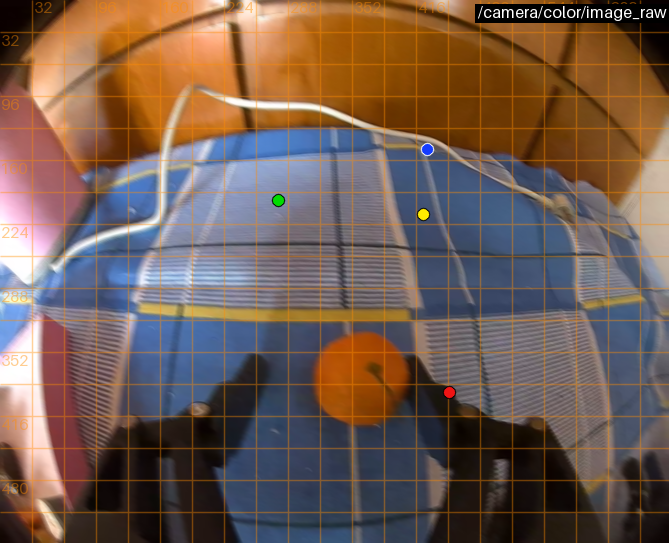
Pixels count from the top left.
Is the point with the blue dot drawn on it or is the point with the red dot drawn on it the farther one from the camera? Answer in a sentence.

The point with the blue dot drawn on it sits farther back.

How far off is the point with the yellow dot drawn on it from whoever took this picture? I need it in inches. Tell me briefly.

Roughly 6.9 inches.

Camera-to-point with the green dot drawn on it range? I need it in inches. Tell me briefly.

6.9 inches or so.

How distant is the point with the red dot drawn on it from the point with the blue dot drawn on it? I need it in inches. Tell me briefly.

7.9 inches

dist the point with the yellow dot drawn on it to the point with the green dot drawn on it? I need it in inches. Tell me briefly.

Straight line: 4.2 inches.

